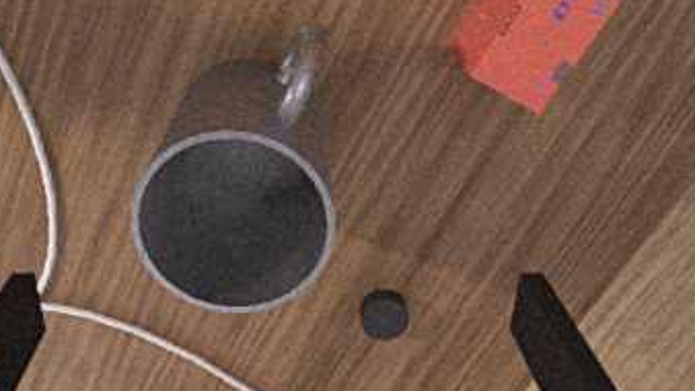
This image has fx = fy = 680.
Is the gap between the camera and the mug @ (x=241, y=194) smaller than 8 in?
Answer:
No
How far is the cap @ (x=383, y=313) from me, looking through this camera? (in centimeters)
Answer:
40.9 cm
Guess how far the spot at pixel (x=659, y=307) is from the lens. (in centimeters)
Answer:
155.6 cm
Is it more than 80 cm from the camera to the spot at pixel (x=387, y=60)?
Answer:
No
